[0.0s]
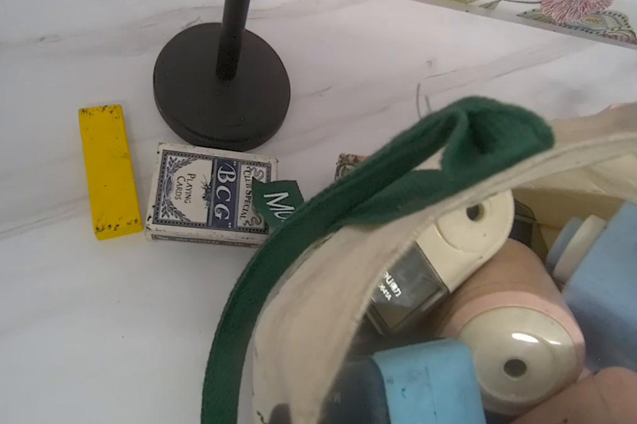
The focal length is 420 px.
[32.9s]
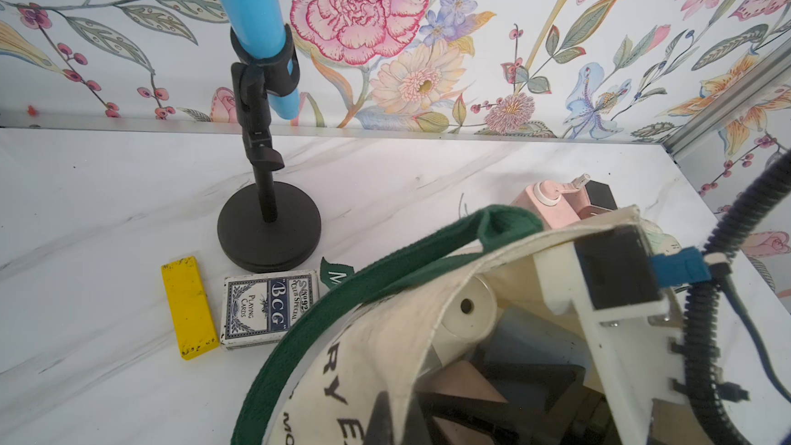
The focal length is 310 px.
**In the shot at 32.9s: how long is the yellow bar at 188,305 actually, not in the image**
I'd say 9.2 centimetres.

